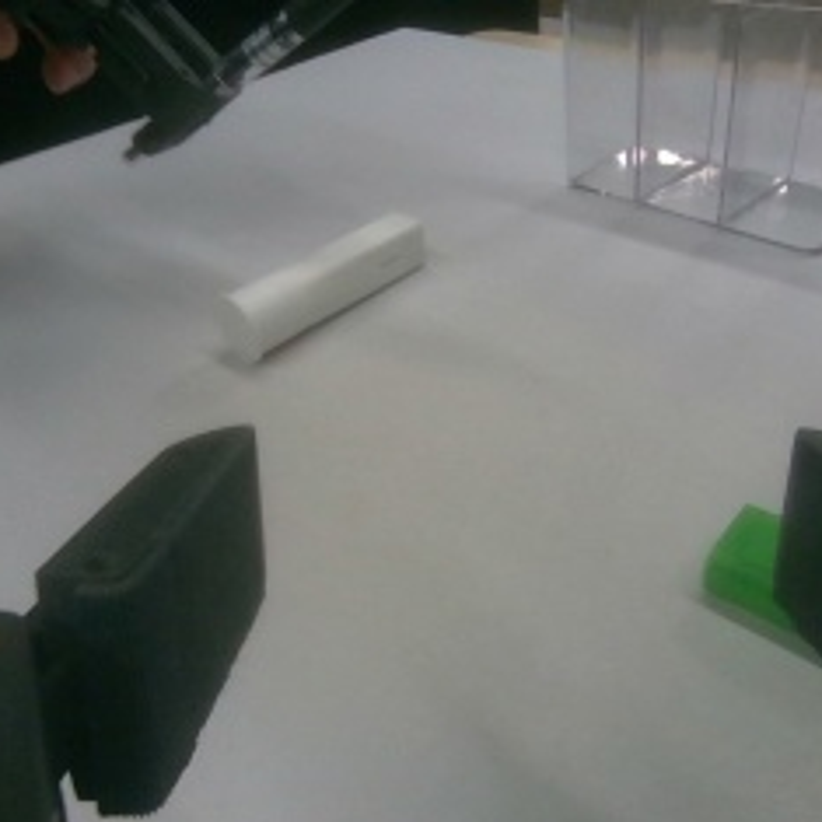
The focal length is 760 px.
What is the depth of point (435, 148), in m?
0.419
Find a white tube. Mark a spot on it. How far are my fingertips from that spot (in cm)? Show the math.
Where the fingertips would meet: pixel (509, 478), depth ≈ 11.2 cm
White tube: pixel (299, 295), depth ≈ 27.6 cm
Forward = object depth − fingertip depth = 27.6 − 11.2 = 16.4 cm
Right of the fingertips ≈ -6.3 cm
Down from the fingertips ≈ -5.5 cm
Distance = √(forward² + right² + down²) = √(16.4² + (-6.3)² + (-5.5)²) = 18.4 cm
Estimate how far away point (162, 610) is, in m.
0.068
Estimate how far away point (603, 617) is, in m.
0.181
